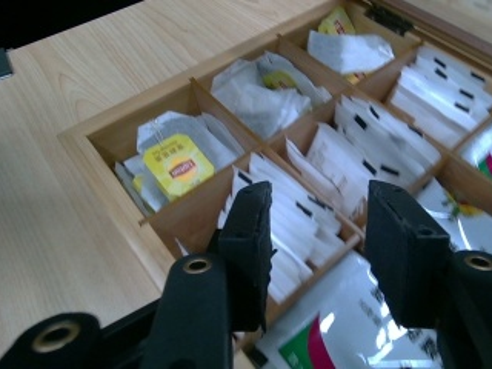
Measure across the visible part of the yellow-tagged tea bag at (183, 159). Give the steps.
Actual size ≈ 2.7 cm
Endpoints: (157, 177), (199, 149)
Size in pixels = √((199 - 157)² + (177 - 149)²) = 50 px
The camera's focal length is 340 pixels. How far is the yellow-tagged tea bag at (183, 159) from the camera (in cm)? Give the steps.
Depth = focal length × actual size / size in pixels = 340 × 2.7 / 50 = 18.4 cm
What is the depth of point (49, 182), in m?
0.252
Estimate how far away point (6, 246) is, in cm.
22.4
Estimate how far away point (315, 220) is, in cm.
15.0
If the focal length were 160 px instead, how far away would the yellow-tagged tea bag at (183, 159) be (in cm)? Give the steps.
Depth = focal length × actual size / size in pixels = 160 × 2.7 / 50 = 8.6 cm
